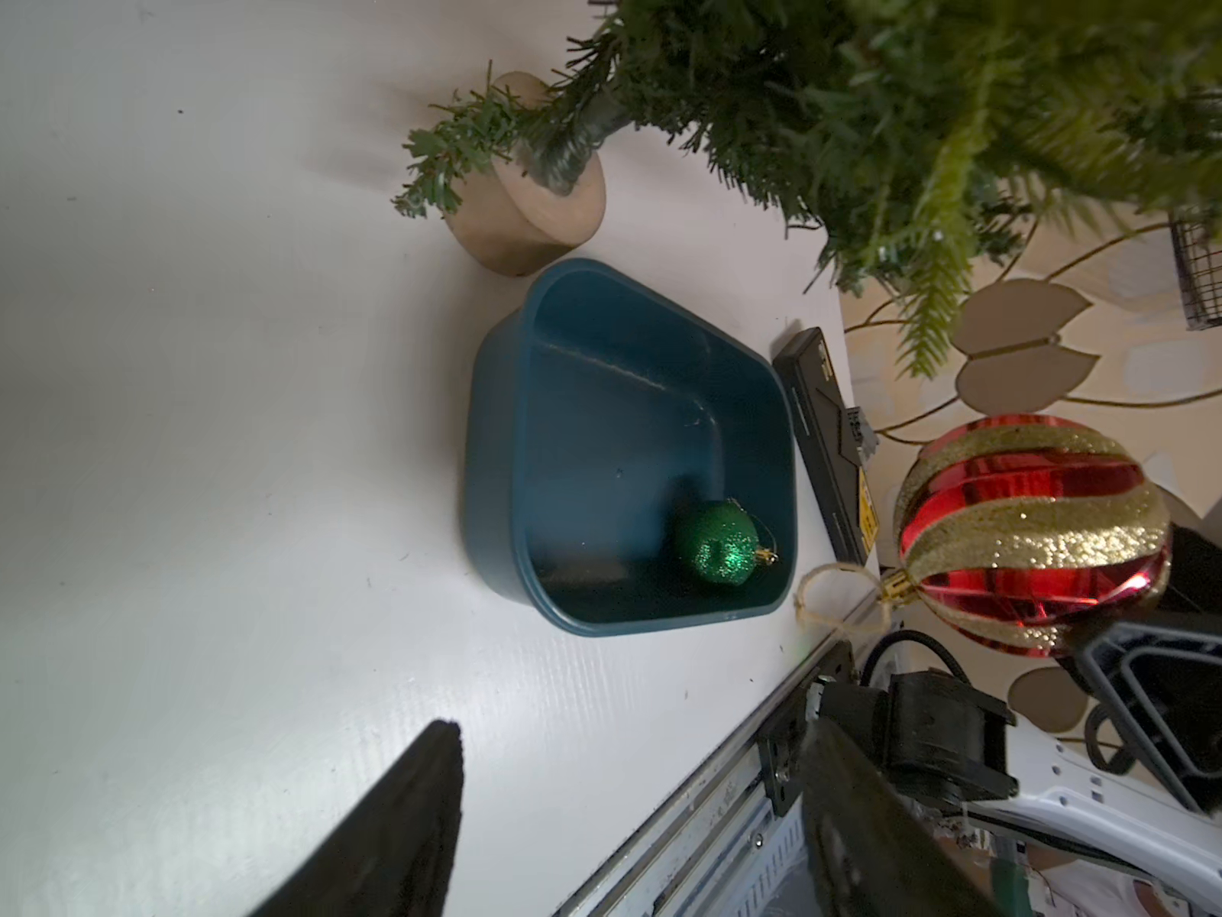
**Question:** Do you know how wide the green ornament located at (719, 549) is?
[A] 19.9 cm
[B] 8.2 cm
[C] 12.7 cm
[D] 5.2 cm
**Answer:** D

